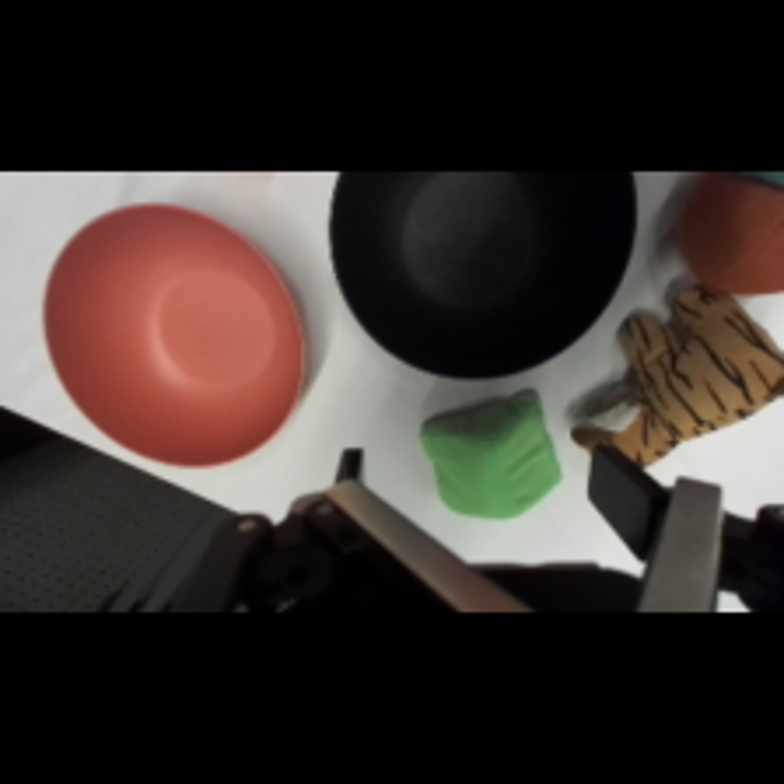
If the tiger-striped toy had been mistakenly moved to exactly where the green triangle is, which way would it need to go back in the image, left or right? right
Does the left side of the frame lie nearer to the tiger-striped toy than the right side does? no
